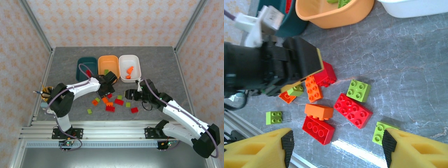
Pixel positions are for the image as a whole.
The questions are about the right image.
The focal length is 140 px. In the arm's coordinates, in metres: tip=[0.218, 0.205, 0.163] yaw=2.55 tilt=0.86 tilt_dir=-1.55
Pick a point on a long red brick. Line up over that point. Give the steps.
Long red brick: at (353, 110)
Spot straight below the gripper: (390, 121)
Offset right in the picture ≈ -0.053 m
Offset up in the picture ≈ 0.018 m
Picture right, in the arm's axes = (cos(yaw), sin(yaw)) = (cos(2.55), sin(2.55)) = (-0.830, 0.558)
Picture up, in the arm's axes = (-sin(yaw), cos(yaw)) = (-0.558, -0.830)
Move = offset right · picture right + offset up · picture up = -0.053 · (-0.830, 0.558) + 0.018 · (-0.558, -0.830) = (0.034, -0.045) m
Goal = tip + move = (0.218, 0.205) + (0.034, -0.045) = (0.252, 0.160) m
Length of the move = √(0.034² + (-0.045)²) = 0.056 m
Lined up to begin with (within 0.02 m)? 0.056 ≥ 0.02, so no
